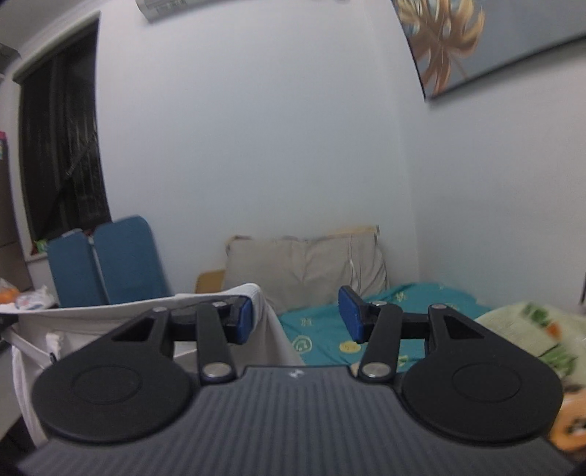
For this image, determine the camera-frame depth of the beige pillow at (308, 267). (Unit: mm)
It's roughly 1152 millimetres from the lens.
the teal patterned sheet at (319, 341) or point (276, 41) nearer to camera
The teal patterned sheet at (319, 341).
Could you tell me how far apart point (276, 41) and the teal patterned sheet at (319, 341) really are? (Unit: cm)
It comes to 140.0 centimetres.
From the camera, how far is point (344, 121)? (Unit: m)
About 1.271 metres from the camera.
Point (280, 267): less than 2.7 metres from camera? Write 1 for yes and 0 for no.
1
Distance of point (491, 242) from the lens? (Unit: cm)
Maybe 80.3 centimetres.
